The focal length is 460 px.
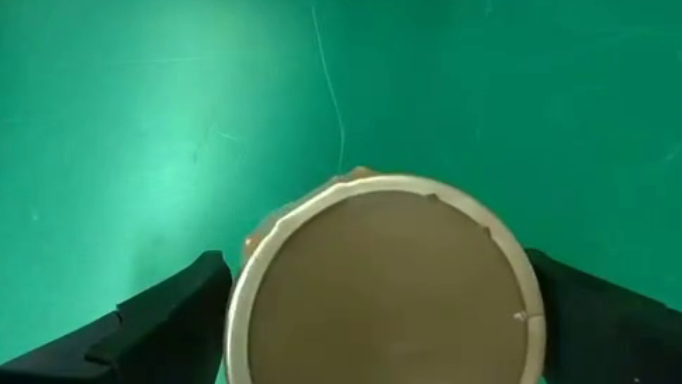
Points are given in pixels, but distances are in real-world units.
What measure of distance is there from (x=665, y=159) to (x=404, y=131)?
0.445 feet

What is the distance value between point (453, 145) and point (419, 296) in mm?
127

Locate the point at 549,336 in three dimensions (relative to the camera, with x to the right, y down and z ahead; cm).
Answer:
(4.1, 2.9, 9.1)

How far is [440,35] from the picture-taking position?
206 mm

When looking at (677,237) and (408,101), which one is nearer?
(408,101)

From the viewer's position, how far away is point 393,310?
0.297ft

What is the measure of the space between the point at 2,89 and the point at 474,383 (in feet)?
0.629

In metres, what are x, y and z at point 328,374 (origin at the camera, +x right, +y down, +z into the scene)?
(-0.003, 0.036, 0.089)

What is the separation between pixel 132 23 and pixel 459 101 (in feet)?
0.465

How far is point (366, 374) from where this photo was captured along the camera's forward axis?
90mm

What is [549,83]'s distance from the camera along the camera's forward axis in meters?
0.216

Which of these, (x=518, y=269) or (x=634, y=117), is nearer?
(x=518, y=269)

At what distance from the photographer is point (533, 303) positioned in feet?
0.290

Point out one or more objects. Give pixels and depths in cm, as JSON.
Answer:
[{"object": "tan-topped jar", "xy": [385, 310], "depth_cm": 9.1}]

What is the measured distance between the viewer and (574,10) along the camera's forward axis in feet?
0.721

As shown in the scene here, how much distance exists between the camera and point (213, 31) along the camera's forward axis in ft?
0.610

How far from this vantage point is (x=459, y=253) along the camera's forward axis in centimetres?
8.9

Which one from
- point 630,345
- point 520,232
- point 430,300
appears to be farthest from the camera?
point 520,232
